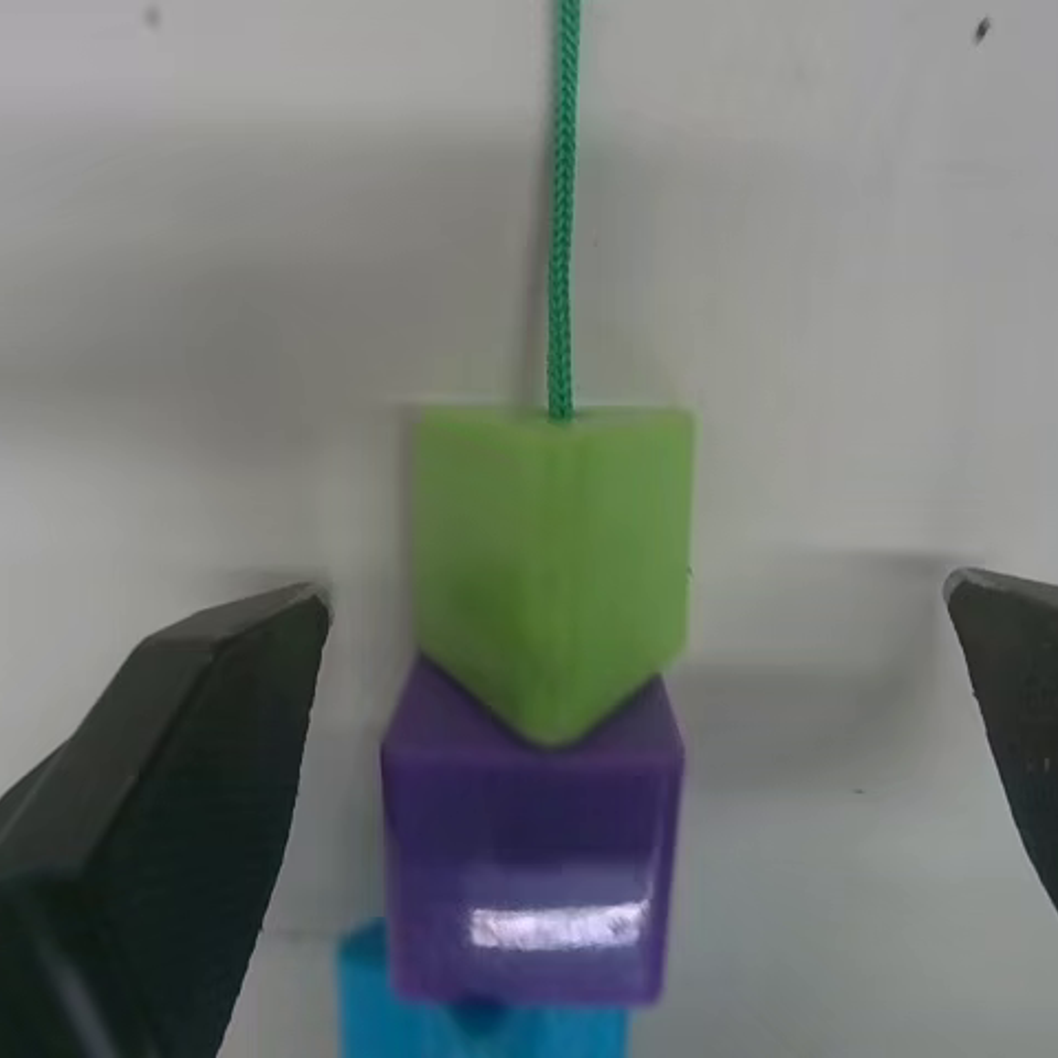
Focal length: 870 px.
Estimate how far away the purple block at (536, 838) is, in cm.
8.5
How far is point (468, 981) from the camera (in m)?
0.088
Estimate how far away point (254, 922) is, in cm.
8.0
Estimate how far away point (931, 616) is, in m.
0.109
